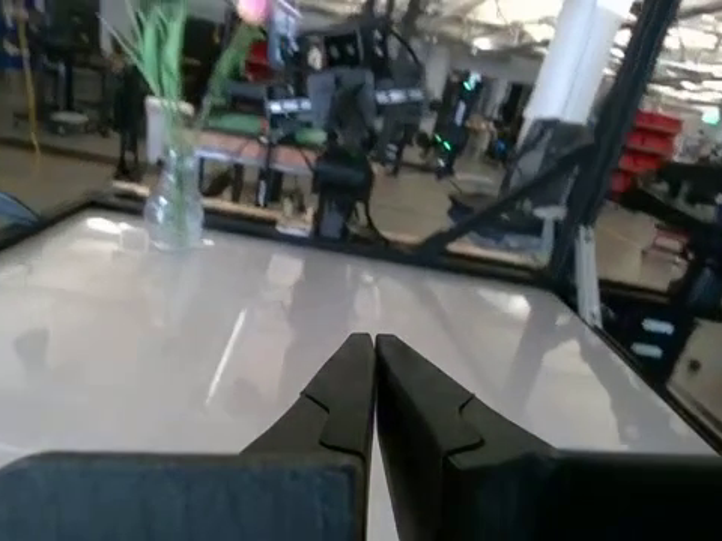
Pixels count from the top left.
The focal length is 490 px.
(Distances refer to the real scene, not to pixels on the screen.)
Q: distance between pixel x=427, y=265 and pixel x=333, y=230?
Around 15.3 cm.
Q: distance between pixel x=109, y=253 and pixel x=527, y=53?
Around 440.7 cm.
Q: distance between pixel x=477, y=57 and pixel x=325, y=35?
Around 409.7 cm.
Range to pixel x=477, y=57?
Around 420.0 cm.
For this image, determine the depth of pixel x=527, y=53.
Around 420.2 cm.
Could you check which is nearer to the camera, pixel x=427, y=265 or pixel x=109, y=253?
Pixel x=109, y=253.
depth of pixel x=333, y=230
Around 73.3 cm.
